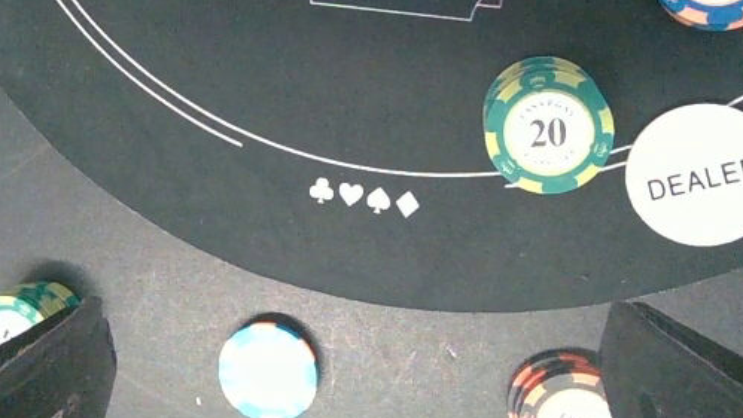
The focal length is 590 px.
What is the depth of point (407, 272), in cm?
21.6
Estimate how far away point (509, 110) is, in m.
0.188
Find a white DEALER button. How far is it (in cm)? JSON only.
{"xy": [703, 174], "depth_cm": 19.0}
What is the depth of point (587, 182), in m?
0.202
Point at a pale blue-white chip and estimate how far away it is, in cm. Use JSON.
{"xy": [268, 371], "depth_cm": 22.5}
